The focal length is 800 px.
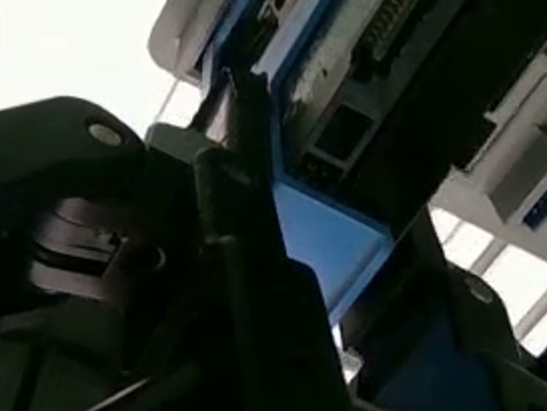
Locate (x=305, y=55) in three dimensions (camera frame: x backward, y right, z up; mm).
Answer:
(-140, 6, 26)

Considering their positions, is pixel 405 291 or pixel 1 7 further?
pixel 1 7

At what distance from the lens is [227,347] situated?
8.1 centimetres

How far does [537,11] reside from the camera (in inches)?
4.19

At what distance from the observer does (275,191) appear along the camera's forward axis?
118 millimetres

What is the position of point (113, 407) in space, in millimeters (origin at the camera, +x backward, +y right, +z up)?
(-78, -16, -20)

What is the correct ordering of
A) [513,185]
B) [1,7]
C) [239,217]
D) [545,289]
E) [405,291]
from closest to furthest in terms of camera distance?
[239,217], [405,291], [1,7], [513,185], [545,289]

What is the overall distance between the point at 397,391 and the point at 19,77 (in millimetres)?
229

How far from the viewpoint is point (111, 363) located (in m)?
0.100

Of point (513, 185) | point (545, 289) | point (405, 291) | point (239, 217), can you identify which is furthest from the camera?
point (545, 289)

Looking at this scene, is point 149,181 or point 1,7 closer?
point 149,181

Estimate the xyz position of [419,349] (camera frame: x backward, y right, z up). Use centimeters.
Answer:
(-12.0, 2.2, -2.2)

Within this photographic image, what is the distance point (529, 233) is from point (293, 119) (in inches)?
9.20

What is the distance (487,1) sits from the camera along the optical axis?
106 millimetres

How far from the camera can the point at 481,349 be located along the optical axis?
0.361ft

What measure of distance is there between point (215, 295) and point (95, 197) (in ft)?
0.079

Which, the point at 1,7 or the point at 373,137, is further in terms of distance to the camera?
the point at 1,7

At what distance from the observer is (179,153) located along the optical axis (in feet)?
0.385

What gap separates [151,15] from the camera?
11.51 inches

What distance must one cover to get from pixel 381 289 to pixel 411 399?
0.025 m

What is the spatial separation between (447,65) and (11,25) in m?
0.224

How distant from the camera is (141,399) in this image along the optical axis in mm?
80

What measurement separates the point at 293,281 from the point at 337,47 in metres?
0.046
